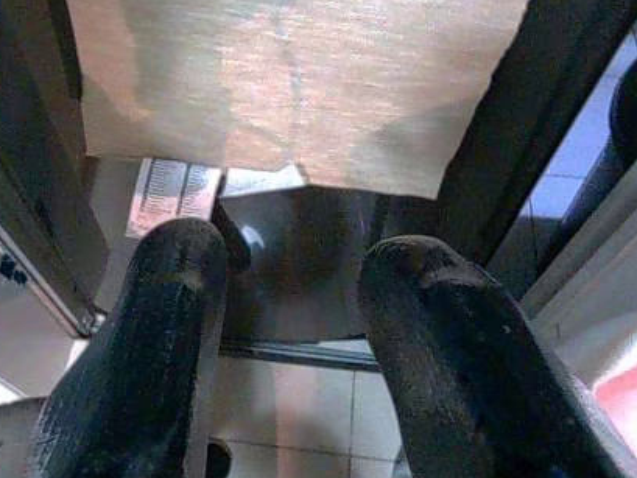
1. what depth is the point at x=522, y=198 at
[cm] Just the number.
60.3
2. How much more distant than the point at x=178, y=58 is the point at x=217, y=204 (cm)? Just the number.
11.1
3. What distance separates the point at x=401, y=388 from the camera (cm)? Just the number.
9.2
